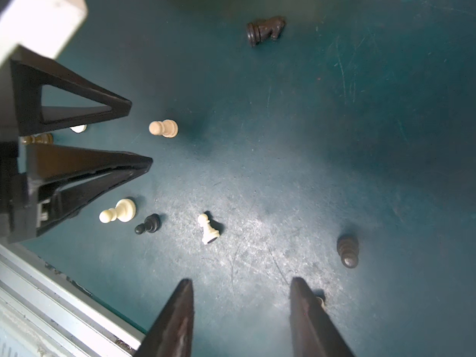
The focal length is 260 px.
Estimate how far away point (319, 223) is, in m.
0.210
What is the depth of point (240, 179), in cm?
23.1
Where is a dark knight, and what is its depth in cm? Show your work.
Pixel: (264, 30)
Edges: (247, 35), (286, 23)
Size in the image = sqrt((286 - 247)^2 + (35 - 23)^2) = 41 px
Real size: about 3.4 cm
Depth = focal length * real size / size in the image = 260 * 3.4 / 41 = 21.6 cm
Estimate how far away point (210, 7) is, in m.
0.241
